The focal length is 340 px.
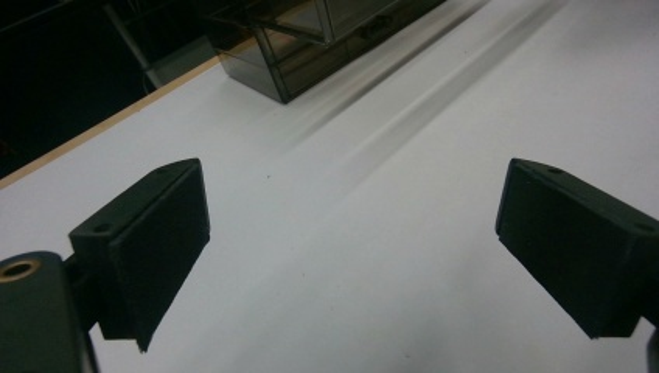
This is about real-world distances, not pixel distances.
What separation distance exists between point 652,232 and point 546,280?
2.7cm

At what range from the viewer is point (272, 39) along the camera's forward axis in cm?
27.1

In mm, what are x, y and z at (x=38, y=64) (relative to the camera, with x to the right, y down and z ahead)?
(-1181, -496, 1357)

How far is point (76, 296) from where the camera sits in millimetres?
61

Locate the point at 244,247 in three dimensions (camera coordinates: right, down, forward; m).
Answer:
(-0.049, 0.036, 0.196)

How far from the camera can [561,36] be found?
26.1cm

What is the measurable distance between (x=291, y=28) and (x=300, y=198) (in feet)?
0.457

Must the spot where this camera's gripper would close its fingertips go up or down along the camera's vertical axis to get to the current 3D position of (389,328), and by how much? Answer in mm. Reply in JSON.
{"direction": "down", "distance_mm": 57}

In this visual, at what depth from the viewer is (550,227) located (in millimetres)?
80

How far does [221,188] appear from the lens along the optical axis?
9.59 inches

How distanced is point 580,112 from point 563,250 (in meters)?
0.165

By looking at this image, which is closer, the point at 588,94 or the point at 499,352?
the point at 499,352

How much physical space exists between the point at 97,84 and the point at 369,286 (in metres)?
1.771

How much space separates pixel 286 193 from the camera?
0.722ft

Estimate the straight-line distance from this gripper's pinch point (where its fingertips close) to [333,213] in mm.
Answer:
86

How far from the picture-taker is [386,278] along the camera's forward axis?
0.158 metres

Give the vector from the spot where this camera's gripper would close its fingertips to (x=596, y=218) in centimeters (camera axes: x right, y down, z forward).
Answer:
(4.4, 0.4, -4.4)

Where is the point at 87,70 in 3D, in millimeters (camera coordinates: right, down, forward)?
(-1049, -504, 1451)

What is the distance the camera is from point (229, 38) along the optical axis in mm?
313

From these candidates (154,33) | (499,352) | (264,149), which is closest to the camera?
(499,352)

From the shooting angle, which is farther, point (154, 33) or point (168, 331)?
point (154, 33)

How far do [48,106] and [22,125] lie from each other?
0.126 meters

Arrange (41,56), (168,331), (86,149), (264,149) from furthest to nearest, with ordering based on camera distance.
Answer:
(41,56), (86,149), (264,149), (168,331)

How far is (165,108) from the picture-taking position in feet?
1.249

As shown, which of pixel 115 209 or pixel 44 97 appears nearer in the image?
pixel 115 209

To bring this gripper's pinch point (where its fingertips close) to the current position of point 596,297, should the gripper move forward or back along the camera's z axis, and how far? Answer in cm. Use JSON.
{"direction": "back", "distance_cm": 4.2}

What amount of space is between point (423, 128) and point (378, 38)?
0.500 feet
